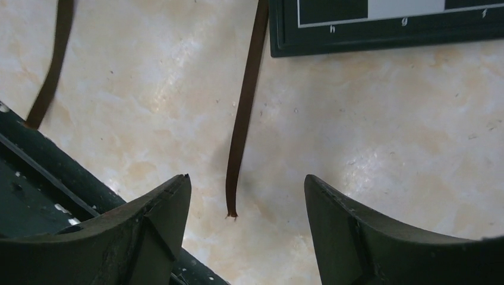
Measured against the chessboard at pixel 315,26, the brown ribbon at pixel 238,139 falls to the left in the image.
the on-screen vertical direction for getting the brown ribbon at pixel 238,139 to the chessboard at pixel 315,26 is up
